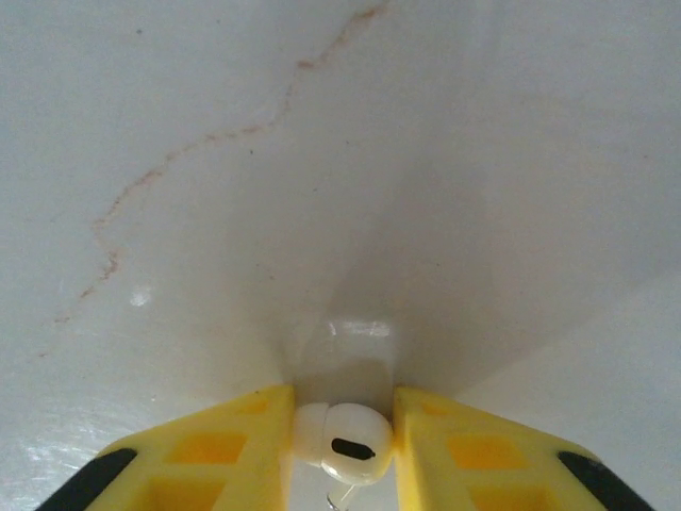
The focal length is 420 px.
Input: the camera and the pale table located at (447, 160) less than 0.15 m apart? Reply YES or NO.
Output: YES
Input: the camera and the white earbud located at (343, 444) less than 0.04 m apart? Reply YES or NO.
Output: NO
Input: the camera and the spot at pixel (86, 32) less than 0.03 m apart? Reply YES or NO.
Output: NO
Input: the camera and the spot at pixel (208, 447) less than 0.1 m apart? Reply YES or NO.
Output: YES
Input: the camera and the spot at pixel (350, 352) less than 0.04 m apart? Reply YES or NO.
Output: NO
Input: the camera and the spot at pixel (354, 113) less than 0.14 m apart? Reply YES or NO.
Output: YES
